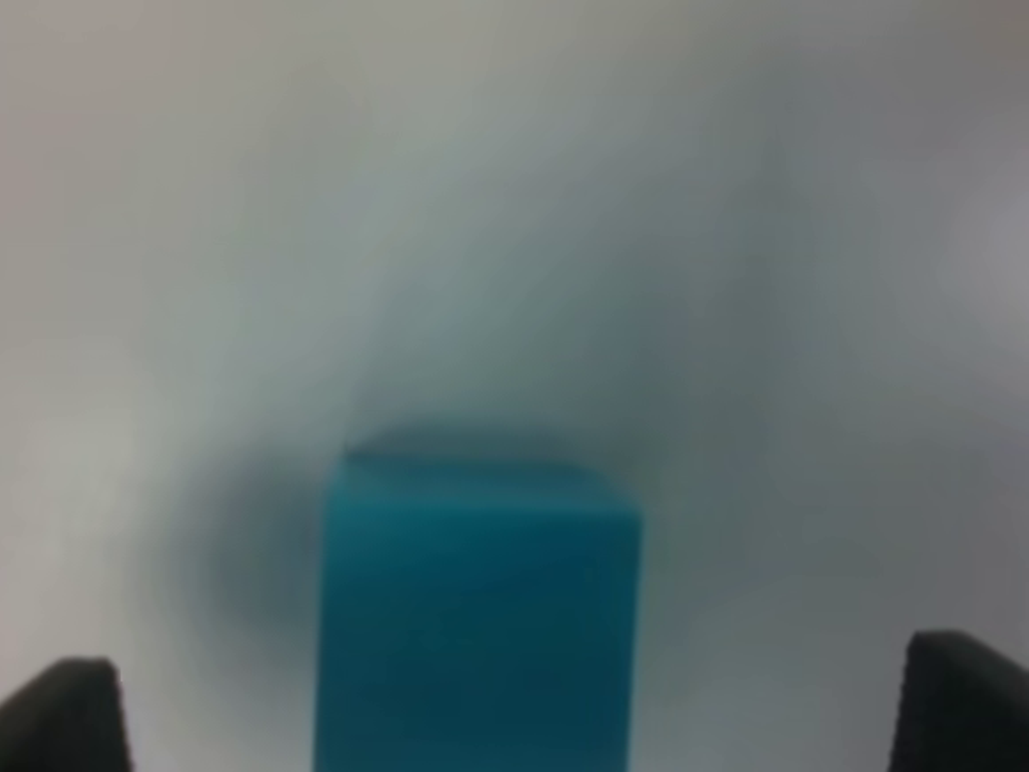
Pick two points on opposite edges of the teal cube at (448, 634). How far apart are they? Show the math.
Actual size ≈ 3.7 cm
Endpoints: (320, 628), (633, 644)
Apparent size = √((633 - 320)² + (644 - 628)²) = 313 px
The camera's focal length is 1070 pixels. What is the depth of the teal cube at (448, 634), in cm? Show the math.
Distance = focal length × actual size / apparent size = 1070 × 3.7 / 313 = 12.6 cm
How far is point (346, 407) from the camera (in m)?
0.148
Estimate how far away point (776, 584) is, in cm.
15.1
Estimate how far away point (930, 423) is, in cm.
15.0
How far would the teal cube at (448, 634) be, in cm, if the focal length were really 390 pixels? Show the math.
Distance = focal length × actual size / apparent size = 390 × 3.7 / 313 = 4.6 cm
